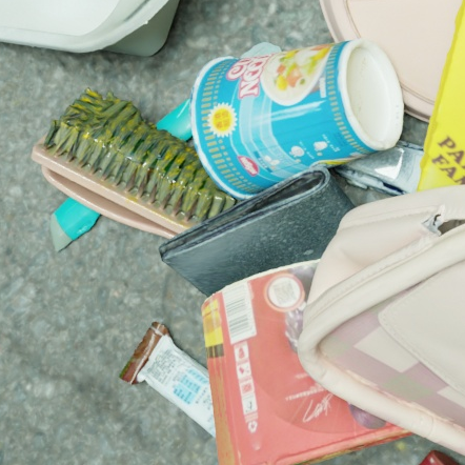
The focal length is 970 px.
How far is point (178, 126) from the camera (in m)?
0.684
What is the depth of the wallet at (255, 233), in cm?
62.4
